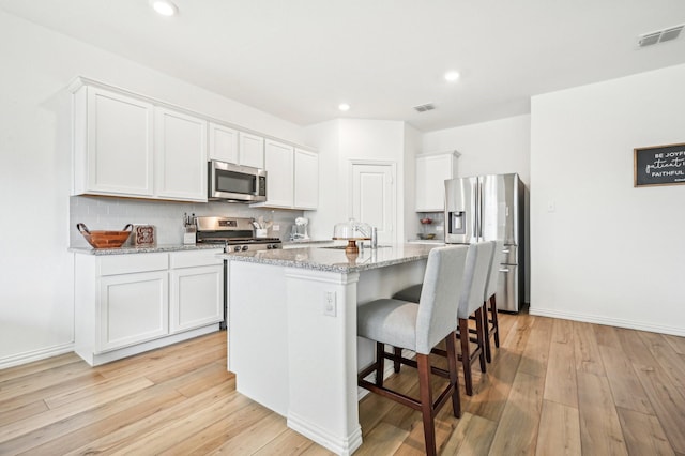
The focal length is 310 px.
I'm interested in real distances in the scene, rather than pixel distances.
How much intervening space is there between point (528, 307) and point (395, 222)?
2064 millimetres

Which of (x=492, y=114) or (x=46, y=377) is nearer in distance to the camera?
(x=46, y=377)

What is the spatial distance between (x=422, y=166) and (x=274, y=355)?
396 centimetres

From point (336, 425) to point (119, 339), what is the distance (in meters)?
1.96

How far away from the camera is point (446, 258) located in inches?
57.2

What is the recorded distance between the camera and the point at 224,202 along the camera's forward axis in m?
3.82

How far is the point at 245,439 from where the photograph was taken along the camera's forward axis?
1.55 m

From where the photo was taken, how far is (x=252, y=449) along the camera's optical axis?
148 centimetres

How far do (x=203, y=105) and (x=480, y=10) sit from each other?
9.63 ft

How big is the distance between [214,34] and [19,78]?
4.97 ft

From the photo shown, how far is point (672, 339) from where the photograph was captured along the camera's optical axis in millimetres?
2924

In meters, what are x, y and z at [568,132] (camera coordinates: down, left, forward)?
(-1.09, -2.57, 3.58)

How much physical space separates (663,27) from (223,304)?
4.50 metres

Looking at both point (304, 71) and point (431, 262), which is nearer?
point (431, 262)

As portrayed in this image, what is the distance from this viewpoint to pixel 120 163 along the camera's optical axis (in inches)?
105

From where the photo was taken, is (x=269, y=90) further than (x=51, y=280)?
Yes

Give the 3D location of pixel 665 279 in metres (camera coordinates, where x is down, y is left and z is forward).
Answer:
(0.51, -3.20, 3.12)

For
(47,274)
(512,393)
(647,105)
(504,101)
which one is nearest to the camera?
(512,393)

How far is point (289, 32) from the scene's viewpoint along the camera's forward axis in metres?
2.59

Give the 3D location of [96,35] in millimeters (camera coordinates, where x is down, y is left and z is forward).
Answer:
(-1604, 2051, 2627)

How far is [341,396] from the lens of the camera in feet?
4.73

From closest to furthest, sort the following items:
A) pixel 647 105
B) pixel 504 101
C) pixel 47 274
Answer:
pixel 47 274 < pixel 647 105 < pixel 504 101

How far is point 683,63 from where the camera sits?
3.06 meters
